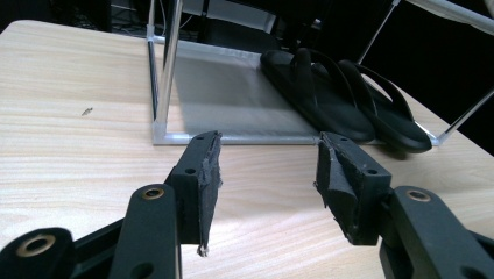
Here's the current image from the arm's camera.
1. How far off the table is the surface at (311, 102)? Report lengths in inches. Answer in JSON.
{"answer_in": 1.3}
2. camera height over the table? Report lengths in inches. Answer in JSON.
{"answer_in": 7.4}
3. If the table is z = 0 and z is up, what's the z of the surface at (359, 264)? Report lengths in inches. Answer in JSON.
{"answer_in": 0.0}
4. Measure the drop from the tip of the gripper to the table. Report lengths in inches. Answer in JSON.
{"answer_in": 4.5}
